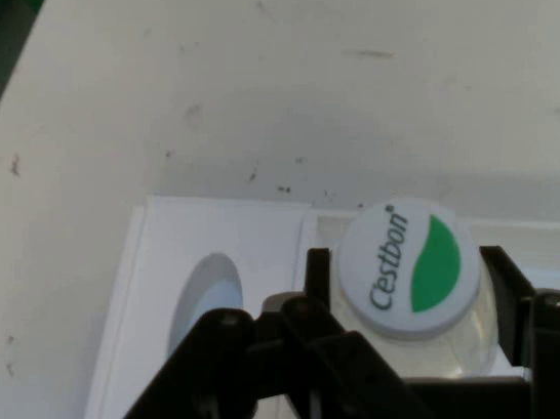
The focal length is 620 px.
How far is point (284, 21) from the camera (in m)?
0.501
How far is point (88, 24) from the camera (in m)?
0.543
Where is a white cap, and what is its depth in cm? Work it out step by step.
Location: (408, 262)
Endpoints: (366, 211), (451, 325)
Size in pixels = √((451 − 366)² + (325 − 211)²) = 142 px
Real size ≈ 3.6 cm
Depth = focal length × real size ÷ size in pixels = 620 × 3.6 ÷ 142 = 15.7 cm
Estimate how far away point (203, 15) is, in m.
0.520
